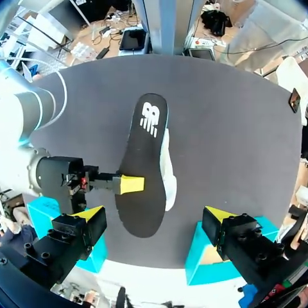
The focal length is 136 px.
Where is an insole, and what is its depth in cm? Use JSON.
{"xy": [144, 167], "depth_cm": 21.7}
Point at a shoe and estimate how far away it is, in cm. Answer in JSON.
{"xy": [171, 174], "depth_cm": 39.1}
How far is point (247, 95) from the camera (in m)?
0.407
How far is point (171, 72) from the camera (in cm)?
42.2
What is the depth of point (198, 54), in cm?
76.0
